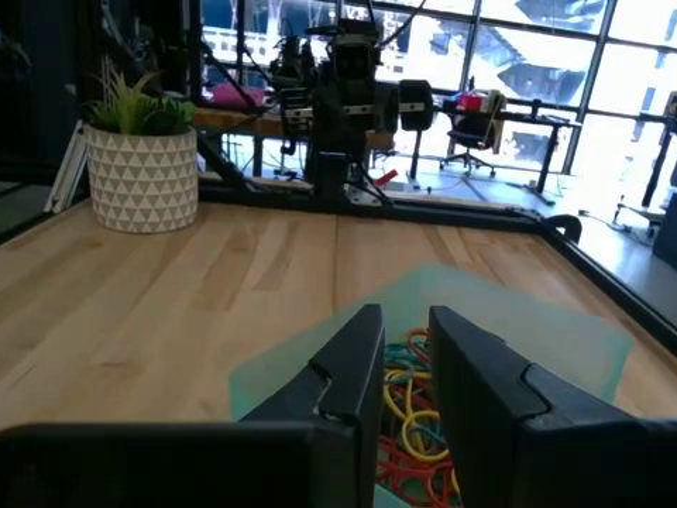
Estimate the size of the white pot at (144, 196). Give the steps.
Physical size ~ 11.6 cm
Edge pixels: (141, 137), (141, 232)
Size in pixels = 232 - 137 = 95 px
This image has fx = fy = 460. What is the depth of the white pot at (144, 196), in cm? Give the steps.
Distance = focal length * physical size / size in pixels = 460 * 11.6 / 95 = 56.2 cm
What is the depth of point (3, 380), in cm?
31.9
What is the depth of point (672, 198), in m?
3.229
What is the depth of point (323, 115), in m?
0.563
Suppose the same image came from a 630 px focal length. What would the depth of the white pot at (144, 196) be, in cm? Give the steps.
Distance = focal length * physical size / size in pixels = 630 * 11.6 / 95 = 76.9 cm
